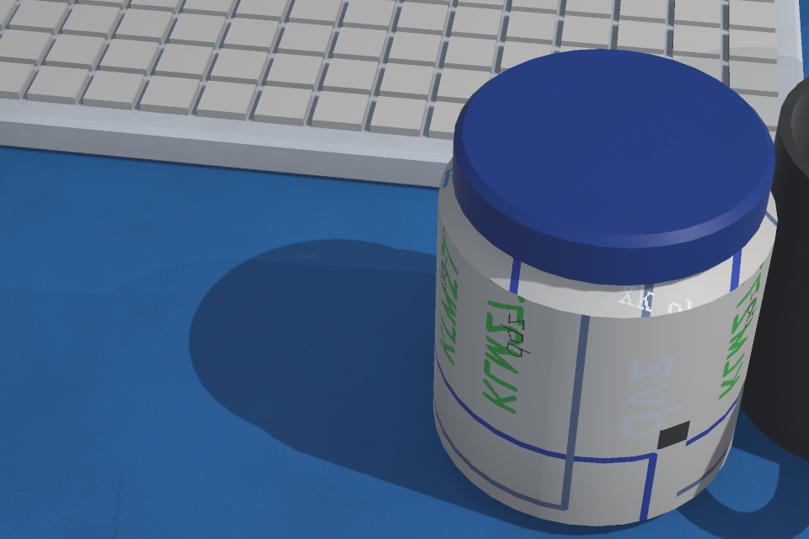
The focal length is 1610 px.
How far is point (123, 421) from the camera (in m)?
0.443
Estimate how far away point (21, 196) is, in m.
0.515
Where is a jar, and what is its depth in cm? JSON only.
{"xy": [599, 283], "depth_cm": 35.8}
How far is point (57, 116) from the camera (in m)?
0.523
